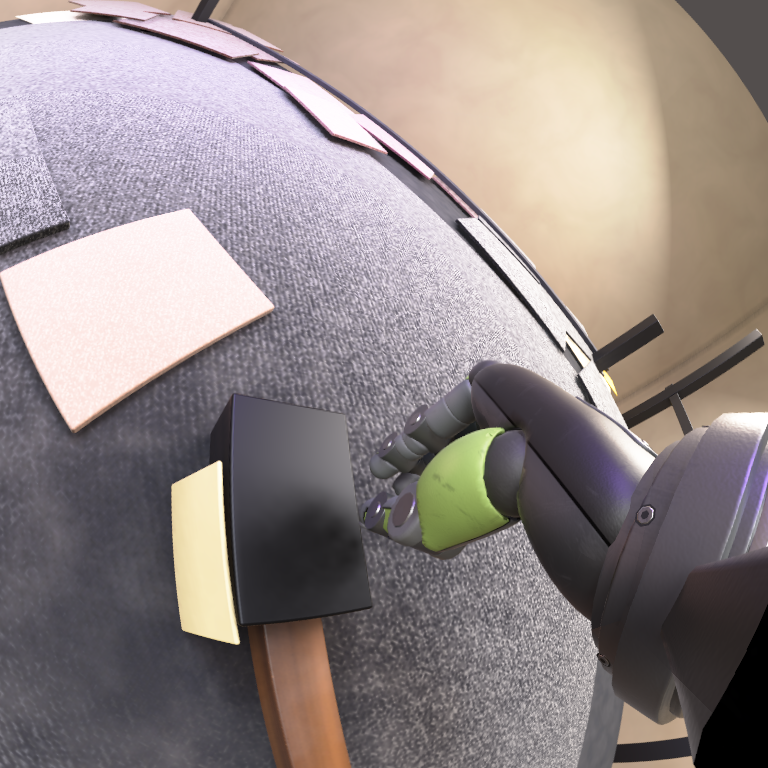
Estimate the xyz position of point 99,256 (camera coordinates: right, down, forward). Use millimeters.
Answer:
(-227, -102, 201)

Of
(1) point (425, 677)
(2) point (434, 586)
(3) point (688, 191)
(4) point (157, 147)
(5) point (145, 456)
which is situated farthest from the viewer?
(3) point (688, 191)

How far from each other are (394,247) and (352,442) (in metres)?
0.359

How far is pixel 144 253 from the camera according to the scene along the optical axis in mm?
232

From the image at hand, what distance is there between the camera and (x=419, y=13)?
113.2 centimetres

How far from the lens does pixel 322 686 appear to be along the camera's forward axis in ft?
0.462

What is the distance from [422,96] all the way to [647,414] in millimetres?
1920

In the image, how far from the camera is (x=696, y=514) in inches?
1.31

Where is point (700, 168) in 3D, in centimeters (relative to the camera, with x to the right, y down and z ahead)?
(171.4, -116.7, 107.0)

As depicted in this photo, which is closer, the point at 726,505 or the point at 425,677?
the point at 726,505

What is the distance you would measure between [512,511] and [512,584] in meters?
0.318

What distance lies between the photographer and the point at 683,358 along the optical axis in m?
1.706

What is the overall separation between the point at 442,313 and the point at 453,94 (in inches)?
68.09

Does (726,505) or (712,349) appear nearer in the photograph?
(726,505)

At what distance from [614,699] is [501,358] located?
26.10 inches

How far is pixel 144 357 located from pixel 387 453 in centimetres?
17.6

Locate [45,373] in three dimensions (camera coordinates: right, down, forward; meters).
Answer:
(-0.211, -0.007, 0.145)

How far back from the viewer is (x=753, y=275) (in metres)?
1.196

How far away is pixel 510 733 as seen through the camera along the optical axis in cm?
20.8

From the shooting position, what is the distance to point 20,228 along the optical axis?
152 millimetres

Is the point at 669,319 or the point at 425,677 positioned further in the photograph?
the point at 669,319

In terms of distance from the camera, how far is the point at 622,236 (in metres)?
1.512

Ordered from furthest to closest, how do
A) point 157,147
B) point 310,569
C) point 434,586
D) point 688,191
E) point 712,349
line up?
1. point 712,349
2. point 688,191
3. point 157,147
4. point 434,586
5. point 310,569
